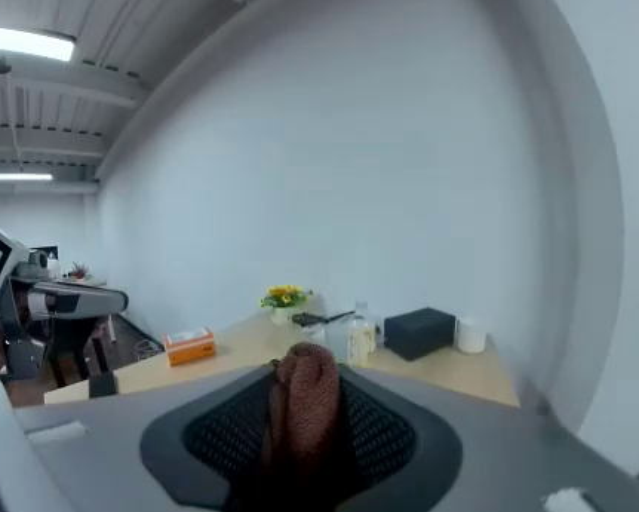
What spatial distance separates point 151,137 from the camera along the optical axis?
167.6 cm

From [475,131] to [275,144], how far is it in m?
0.904

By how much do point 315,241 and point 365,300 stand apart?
34.7 cm

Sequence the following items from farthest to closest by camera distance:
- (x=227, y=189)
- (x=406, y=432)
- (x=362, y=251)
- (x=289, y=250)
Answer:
1. (x=227, y=189)
2. (x=289, y=250)
3. (x=362, y=251)
4. (x=406, y=432)

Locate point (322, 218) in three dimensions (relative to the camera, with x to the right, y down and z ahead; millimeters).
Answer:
(14, -167, 991)

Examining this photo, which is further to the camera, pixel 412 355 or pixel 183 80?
pixel 183 80

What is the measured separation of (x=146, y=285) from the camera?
1921 mm

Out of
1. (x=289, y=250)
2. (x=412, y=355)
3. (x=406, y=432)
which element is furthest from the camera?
(x=289, y=250)

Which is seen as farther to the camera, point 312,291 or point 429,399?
point 312,291

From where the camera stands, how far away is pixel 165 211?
5.265ft

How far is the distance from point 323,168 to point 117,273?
10.426 feet

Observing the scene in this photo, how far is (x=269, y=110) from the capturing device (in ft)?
3.478

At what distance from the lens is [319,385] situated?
0.302 feet

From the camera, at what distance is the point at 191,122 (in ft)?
4.489

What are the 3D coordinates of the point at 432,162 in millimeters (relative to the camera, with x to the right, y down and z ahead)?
(431, -354, 769)

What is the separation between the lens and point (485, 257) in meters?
0.718

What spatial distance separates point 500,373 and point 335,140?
1023 millimetres

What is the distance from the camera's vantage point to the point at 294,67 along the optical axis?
96.5 cm

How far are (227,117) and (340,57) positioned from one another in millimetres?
763

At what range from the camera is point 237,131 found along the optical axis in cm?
116.9

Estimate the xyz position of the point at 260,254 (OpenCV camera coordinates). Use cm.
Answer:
(-31.8, -0.8, 116.5)

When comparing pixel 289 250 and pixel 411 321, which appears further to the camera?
pixel 289 250

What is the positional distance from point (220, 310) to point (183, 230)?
0.674 metres
